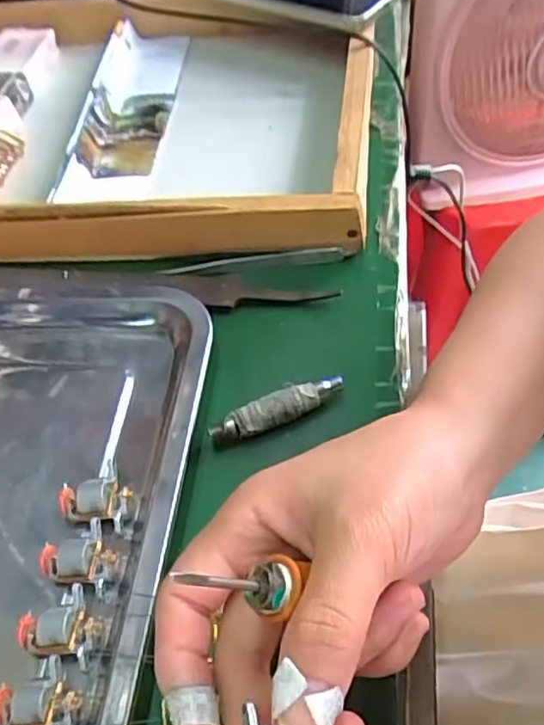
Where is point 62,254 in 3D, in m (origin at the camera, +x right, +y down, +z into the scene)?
(-0.137, -0.070, 0.426)

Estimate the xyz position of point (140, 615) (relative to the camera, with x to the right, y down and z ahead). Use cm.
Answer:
(-5.3, 10.3, 25.4)

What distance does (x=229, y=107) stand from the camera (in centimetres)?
52.7

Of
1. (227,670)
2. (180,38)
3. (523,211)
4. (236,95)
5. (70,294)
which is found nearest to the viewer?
(227,670)

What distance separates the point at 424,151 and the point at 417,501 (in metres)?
0.78

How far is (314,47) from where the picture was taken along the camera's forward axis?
544 mm

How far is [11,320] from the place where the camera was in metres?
0.39

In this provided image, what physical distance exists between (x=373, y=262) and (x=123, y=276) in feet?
0.50

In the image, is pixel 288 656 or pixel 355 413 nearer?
pixel 288 656

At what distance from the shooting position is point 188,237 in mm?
404

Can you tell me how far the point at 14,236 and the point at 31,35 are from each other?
0.998 ft

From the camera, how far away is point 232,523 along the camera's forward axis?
196 millimetres

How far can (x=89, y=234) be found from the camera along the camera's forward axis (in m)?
0.41

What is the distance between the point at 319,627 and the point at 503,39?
754 millimetres

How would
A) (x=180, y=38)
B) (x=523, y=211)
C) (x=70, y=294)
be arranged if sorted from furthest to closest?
(x=523, y=211)
(x=180, y=38)
(x=70, y=294)

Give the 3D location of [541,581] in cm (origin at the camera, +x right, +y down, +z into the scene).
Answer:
(16.1, 13.1, 37.3)

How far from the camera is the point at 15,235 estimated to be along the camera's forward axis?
41.8 cm

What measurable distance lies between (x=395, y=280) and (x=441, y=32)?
0.46m

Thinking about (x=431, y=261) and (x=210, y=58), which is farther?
(x=431, y=261)

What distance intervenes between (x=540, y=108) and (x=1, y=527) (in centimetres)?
78.4

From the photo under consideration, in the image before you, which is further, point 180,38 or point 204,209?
point 180,38

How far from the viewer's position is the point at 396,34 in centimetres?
58.9

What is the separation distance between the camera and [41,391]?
358 mm
